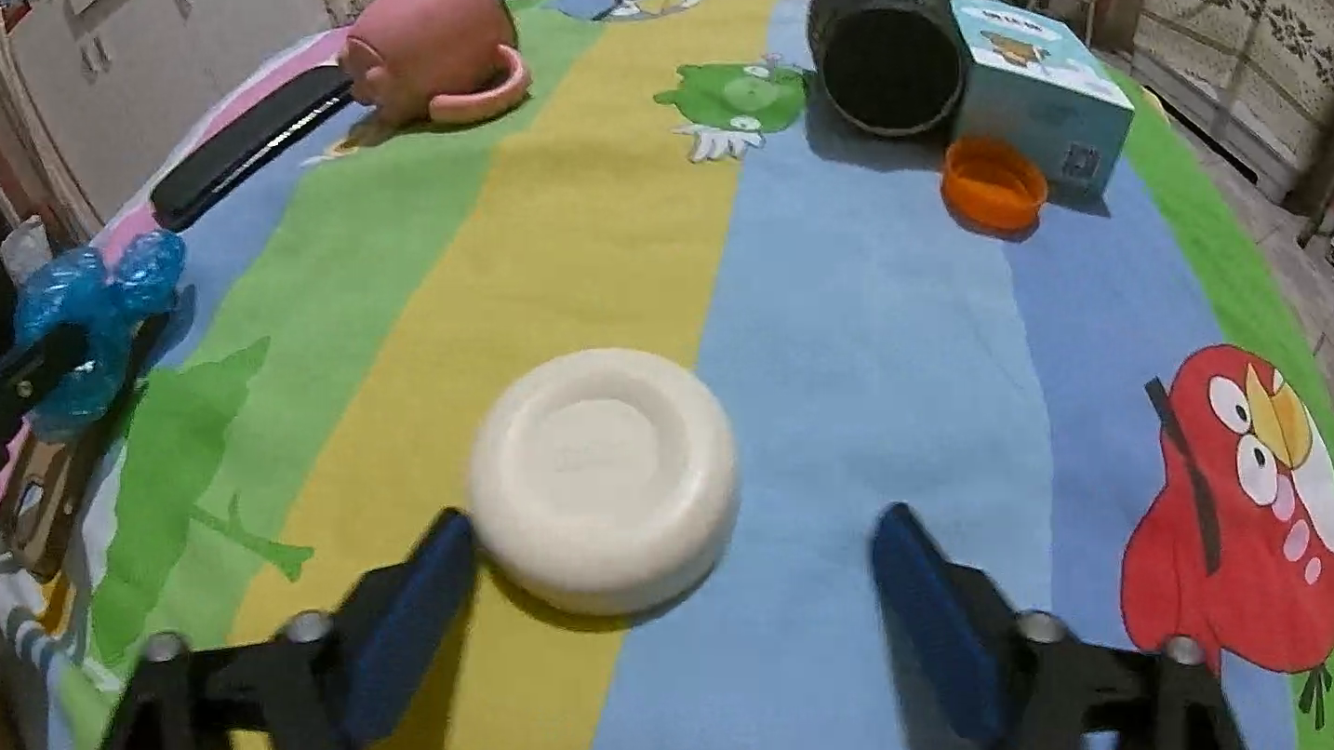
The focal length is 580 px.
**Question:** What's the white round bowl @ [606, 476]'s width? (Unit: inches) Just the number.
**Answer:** 2

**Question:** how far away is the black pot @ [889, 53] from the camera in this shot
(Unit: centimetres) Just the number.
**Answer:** 18

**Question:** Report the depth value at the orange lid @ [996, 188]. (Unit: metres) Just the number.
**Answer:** 0.18

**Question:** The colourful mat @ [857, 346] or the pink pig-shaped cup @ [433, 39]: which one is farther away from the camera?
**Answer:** pink pig-shaped cup

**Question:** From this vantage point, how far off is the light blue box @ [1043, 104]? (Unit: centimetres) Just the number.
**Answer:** 16

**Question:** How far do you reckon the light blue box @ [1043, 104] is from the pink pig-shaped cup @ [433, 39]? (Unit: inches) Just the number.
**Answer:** 10

